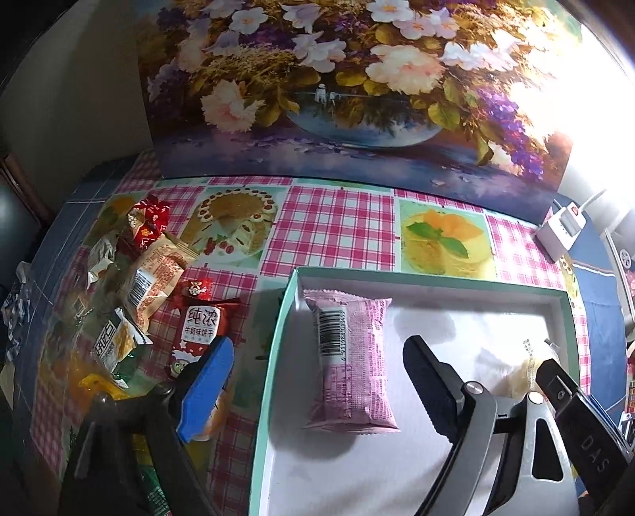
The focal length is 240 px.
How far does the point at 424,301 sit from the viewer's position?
194mm

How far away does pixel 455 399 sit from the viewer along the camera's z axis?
0.06 metres

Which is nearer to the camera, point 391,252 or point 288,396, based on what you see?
point 288,396

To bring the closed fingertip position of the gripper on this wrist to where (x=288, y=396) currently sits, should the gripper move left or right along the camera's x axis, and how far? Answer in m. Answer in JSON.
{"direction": "left", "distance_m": 0.021}

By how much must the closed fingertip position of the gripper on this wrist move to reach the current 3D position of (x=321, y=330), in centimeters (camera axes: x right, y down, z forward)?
(0.4, 0.4, 2.9)

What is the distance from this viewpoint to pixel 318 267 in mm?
186

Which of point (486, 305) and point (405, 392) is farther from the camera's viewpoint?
point (486, 305)

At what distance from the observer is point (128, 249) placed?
0.25 meters

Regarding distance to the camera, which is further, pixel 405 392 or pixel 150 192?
pixel 150 192

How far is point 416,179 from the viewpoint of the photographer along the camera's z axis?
253 mm

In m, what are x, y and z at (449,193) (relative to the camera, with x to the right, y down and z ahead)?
(0.162, -0.096, 0.253)

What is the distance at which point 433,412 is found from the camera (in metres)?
0.07

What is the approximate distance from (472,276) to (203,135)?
0.36m

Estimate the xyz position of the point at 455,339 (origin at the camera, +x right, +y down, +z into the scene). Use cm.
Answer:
(11.8, 5.7, 17.7)

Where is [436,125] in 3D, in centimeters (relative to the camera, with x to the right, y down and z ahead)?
(12.8, -15.6, 20.1)

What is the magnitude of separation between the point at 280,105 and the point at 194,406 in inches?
11.00

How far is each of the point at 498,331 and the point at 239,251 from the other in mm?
266

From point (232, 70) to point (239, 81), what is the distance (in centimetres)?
1.9

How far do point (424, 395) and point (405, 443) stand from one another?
0.10 m

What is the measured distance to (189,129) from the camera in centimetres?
25.6

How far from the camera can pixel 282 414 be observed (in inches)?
6.26

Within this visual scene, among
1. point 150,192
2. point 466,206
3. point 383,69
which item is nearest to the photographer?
point 383,69

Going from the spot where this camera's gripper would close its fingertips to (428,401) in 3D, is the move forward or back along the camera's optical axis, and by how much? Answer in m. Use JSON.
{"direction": "back", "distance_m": 0.052}

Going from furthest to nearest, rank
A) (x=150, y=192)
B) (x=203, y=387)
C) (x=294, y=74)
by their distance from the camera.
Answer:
1. (x=150, y=192)
2. (x=294, y=74)
3. (x=203, y=387)

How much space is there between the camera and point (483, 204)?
248 millimetres

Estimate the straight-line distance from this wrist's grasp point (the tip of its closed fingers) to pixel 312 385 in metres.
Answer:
0.06

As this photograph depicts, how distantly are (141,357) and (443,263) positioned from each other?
0.32m
